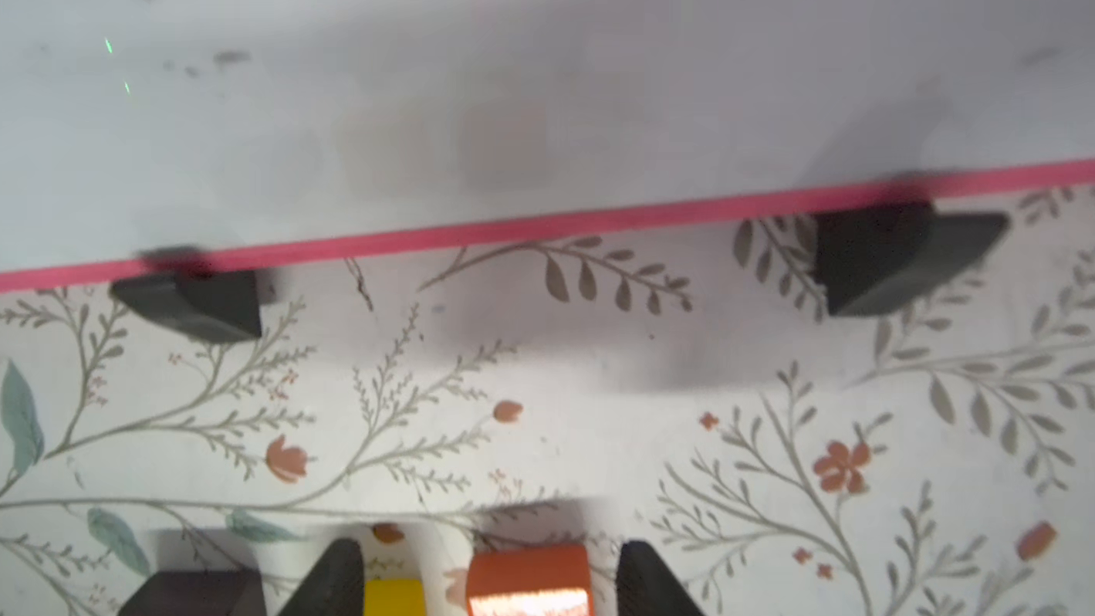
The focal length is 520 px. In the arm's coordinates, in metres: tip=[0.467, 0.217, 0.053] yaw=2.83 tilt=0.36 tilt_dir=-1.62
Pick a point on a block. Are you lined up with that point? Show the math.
Block: pixel (529, 594)
Spot straight below the gripper: (506, 481)
Offset right in the image ≈ 0.007 m
Offset up in the image ≈ -0.018 m
Image right, in the arm's axes = (cos(yaw), sin(yaw)) = (cos(2.83), sin(2.83)) = (-0.952, 0.307)
Image up, in the arm's axes = (-sin(yaw), cos(yaw)) = (-0.307, -0.952)
Move = offset right × image right + offset up × image up = 0.007 × (-0.952, 0.307) + (-0.018) × (-0.307, -0.952) = (-0.001, 0.019) m
Goal = tip + move = (0.467, 0.217) + (-0.001, 0.019) = (0.466, 0.236) m
Length of the move = √((-0.001)² + 0.019²) = 0.019 m
Lined up (within 0.02 m)? 0.019 < 0.02, so yes
